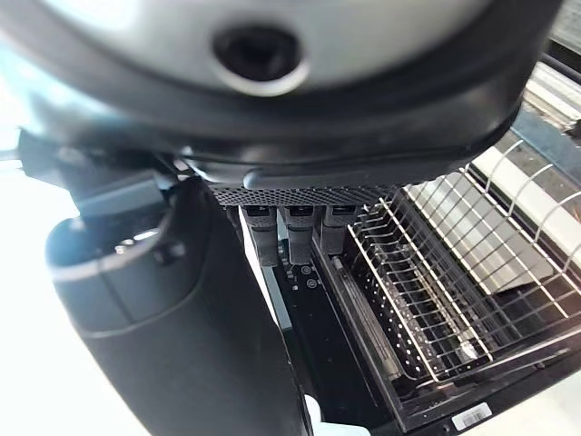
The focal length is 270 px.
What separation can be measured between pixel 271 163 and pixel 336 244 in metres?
0.14

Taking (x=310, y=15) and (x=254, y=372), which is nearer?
(x=310, y=15)

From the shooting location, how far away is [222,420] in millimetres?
62

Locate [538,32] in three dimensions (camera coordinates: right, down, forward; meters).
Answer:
(0.038, -0.030, 0.040)

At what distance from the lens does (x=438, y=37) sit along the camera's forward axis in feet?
0.13

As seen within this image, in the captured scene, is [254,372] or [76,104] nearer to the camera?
[76,104]

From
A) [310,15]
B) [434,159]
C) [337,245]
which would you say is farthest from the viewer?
[337,245]

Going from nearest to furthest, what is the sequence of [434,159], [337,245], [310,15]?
[310,15] < [434,159] < [337,245]

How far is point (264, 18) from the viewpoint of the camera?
1.39 inches

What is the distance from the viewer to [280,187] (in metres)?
0.07

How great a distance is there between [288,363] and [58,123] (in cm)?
7.7

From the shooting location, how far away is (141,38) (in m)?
0.04

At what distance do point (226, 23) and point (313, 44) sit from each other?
0.01 m

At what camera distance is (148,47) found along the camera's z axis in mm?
37

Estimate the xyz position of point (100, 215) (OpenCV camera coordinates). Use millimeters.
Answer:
(-33, -2, 48)

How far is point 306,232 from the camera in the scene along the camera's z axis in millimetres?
172

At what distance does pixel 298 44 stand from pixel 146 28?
2.0 centimetres

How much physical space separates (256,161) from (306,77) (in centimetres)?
1.9

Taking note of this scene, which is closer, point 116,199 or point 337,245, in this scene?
point 116,199

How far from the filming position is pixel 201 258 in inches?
2.01

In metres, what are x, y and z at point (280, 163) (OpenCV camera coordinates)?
(-0.002, -0.014, 0.057)

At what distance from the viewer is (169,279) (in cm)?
4.6

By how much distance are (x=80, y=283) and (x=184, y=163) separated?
0.03m
